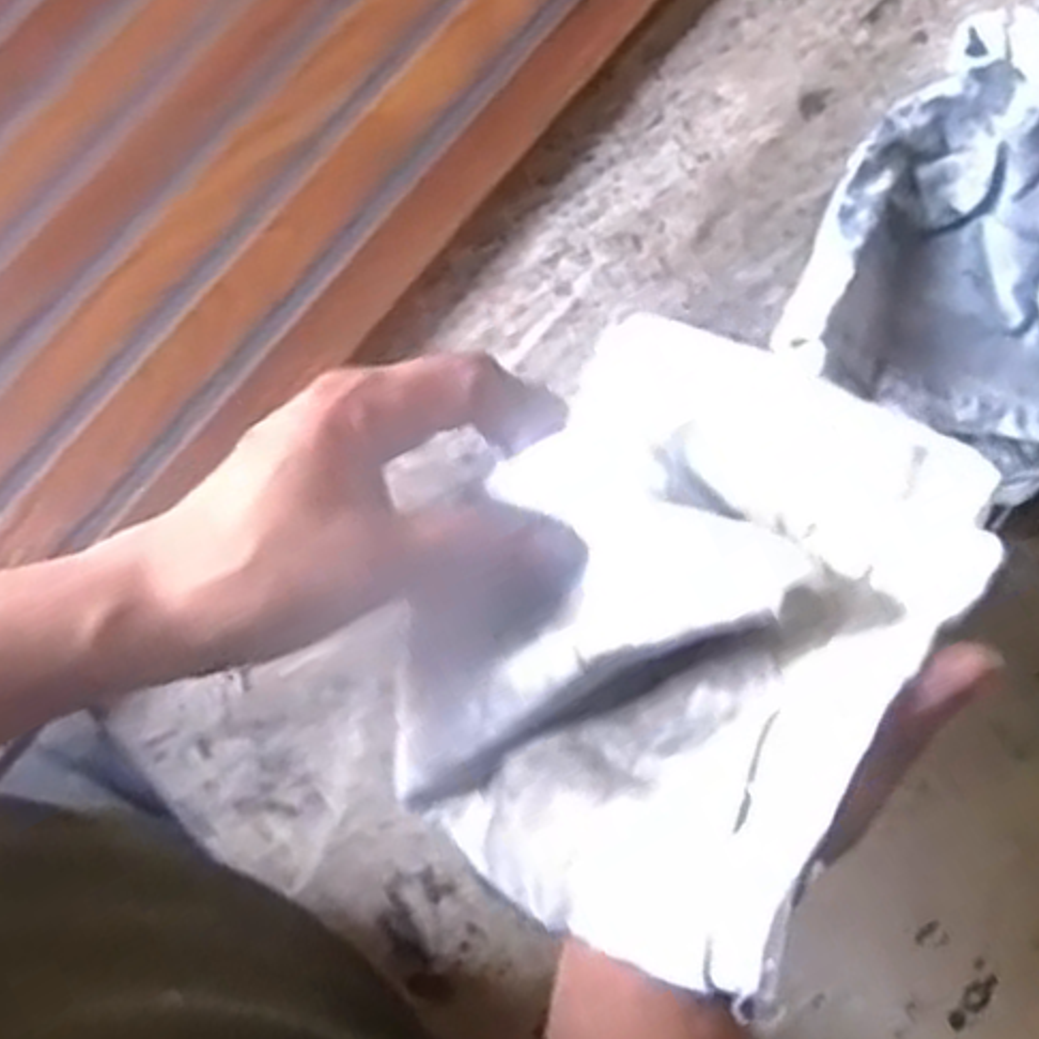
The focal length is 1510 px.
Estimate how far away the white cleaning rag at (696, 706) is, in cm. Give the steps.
Endpoints: (820, 379), (528, 919)
Actual span ≈ 16.5 cm
Apparent span = √((820 − 528)² + (919 − 379)²) = 614 px
Distance from the camera = focal length × actual span / apparent span = 1510 × 16.5 / 614 = 40.6 cm
